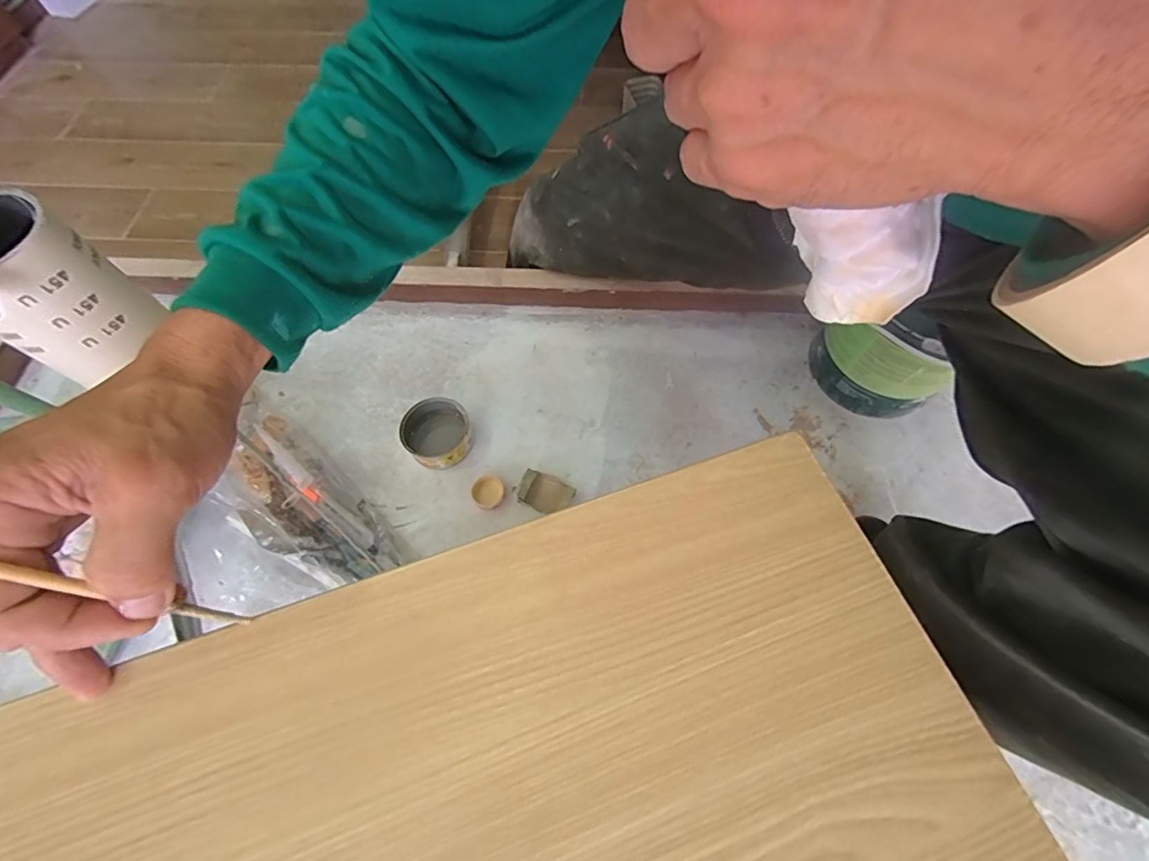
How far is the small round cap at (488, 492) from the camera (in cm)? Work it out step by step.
Endpoints: (470, 492), (505, 492)
Physical span ≈ 4.4 cm
Span in the image = 505 - 470 = 35 px
Focal length ≈ 500 px
Depth = focal length × physical span / span in the image = 500 × 4.4 / 35 = 62.9 cm
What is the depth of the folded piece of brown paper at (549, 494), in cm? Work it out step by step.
Endpoints: (521, 478), (569, 506)
Physical span ≈ 6.8 cm
Span in the image = √((569 - 521)² + (506 - 478)²) = 56 px
Depth = focal length × physical span / span in the image = 500 × 6.8 / 56 = 60.7 cm
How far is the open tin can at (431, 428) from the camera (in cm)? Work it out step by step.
Endpoints: (398, 433), (473, 433)
Physical span ≈ 9.6 cm
Span in the image = 473 - 398 = 75 px
Depth = focal length × physical span / span in the image = 500 × 9.6 / 75 = 64.0 cm
